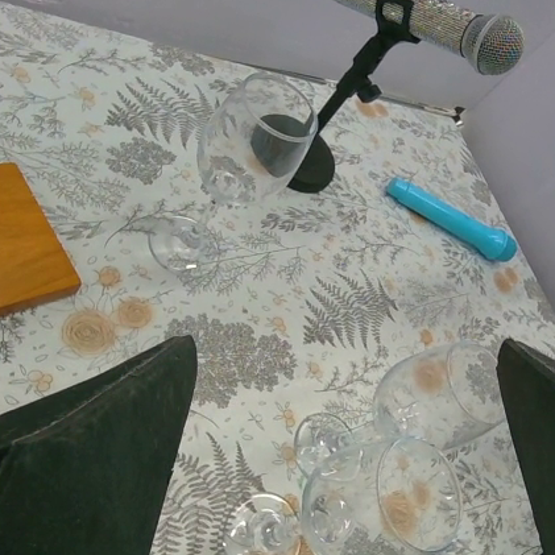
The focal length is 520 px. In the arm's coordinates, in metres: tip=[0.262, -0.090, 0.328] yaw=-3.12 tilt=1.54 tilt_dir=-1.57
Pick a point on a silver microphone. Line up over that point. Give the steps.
Silver microphone: pixel (489, 40)
Going straight down, the gripper lands at: (92, 538)
Gap right in the image ≈ 0.151 m
Gap up in the image ≈ 0.365 m
Image right, in the arm's axes = (cos(yaw), sin(yaw)) = (cos(-3.12), sin(-3.12)) = (-1.000, -0.022)
Image up, in the arm's axes = (-sin(yaw), cos(yaw)) = (0.022, -1.000)
Move = gap right · image right + gap up · image up = 0.151 · (-1.000, -0.022) + 0.365 · (0.022, -1.000) = (-0.143, -0.368) m
Goal = tip + move = (0.262, -0.090) + (-0.143, -0.368) = (0.119, -0.458) m
Distance to move = √((-0.143)² + (-0.368)²) = 0.395 m
Lined up before the move (within 0.02 m)? 0.395 ≥ 0.02, so no
